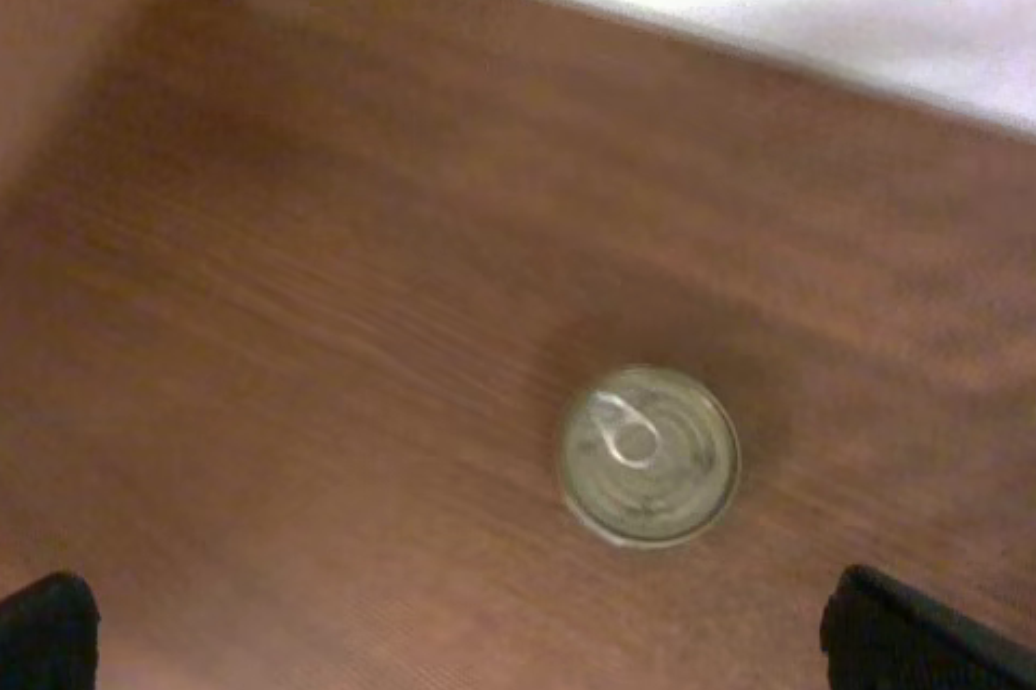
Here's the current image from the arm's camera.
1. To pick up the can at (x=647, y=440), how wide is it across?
About 74 millimetres, judging by the image.
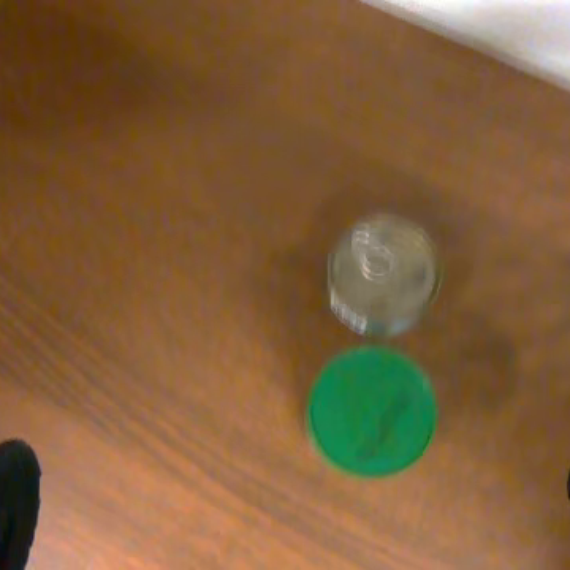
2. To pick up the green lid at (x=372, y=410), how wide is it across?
About 66 millimetres, judging by the image.
